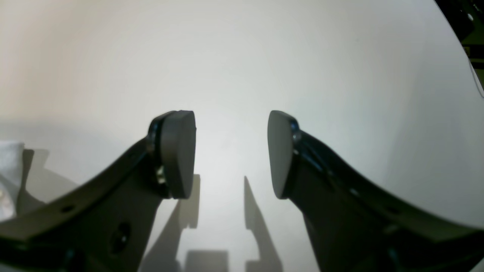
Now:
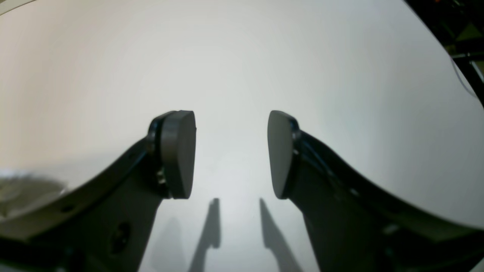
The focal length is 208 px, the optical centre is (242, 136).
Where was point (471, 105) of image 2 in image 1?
out of view
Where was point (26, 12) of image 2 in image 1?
out of view
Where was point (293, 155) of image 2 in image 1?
on the gripper
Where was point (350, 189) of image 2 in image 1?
on the gripper
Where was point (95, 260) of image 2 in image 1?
on the gripper
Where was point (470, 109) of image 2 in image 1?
out of view
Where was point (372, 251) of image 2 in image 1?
on the gripper
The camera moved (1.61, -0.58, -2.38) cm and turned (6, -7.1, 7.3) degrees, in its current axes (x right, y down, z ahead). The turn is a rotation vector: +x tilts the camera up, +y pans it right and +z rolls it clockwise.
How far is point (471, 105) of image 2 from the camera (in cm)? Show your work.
In image 1: out of view, so can't triangulate
Depth by eye ≈ 28.0 cm
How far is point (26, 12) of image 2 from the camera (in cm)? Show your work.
In image 1: out of view, so can't triangulate
Depth by eye ≈ 33.3 cm
